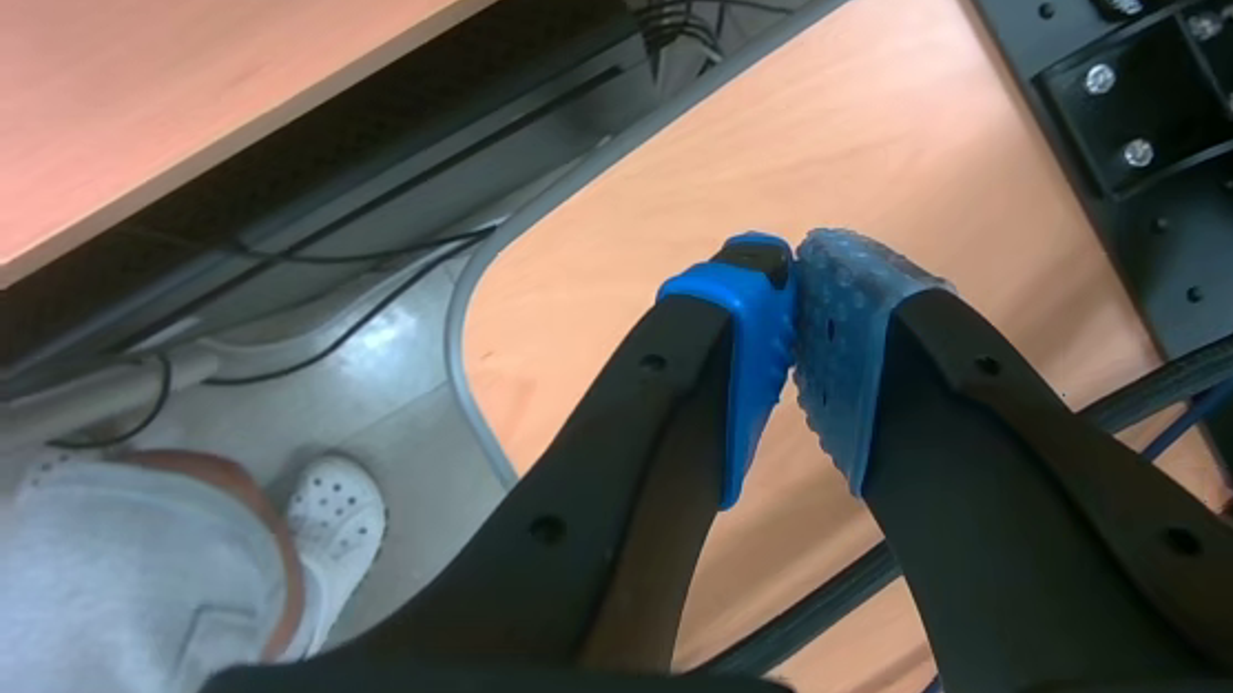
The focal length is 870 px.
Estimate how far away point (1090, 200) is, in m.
0.325
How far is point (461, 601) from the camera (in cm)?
6.0
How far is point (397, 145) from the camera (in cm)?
49.8
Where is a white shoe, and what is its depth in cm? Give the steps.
Position in the image: (337, 516)
Edge pixels: (336, 454), (336, 616)
Span in pixels = 616 - 454 = 162 px
Physical span: about 19.0 cm
Distance = focal length * physical span / span in pixels = 870 * 19.0 / 162 = 102.0 cm
